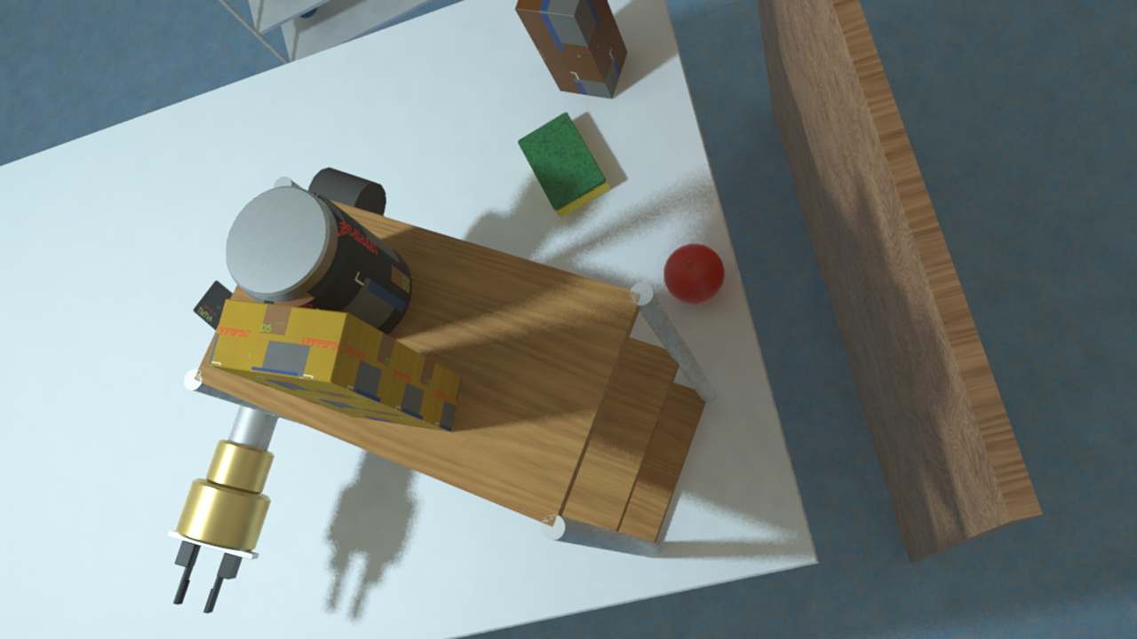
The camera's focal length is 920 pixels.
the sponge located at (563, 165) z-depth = 45in
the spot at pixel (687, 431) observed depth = 41in
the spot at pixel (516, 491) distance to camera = 27in
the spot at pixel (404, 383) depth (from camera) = 25in
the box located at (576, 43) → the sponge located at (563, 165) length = 6in
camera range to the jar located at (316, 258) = 25in
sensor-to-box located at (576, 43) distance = 43in
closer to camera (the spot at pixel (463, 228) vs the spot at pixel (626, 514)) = the spot at pixel (626, 514)
